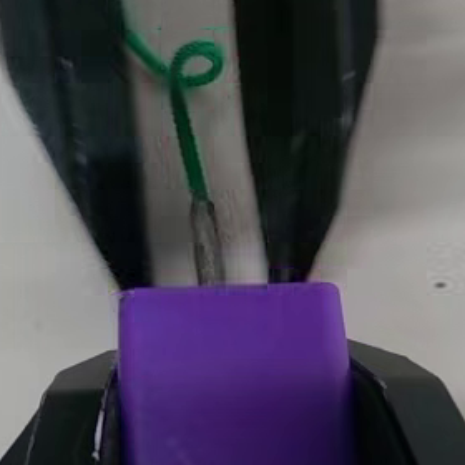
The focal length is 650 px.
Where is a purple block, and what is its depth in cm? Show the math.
Position in the image: (231, 406)
Endpoints: (121, 408), (350, 396)
Apparent size = √((350 - 121)² + (408 - 396)²) = 229 px
Physical size ≈ 2.8 cm
Depth = focal length · physical size / apparent size = 650 · 2.8 / 229 = 7.9 cm
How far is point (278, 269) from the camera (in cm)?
10.2
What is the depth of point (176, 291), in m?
0.085
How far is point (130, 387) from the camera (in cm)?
8.1
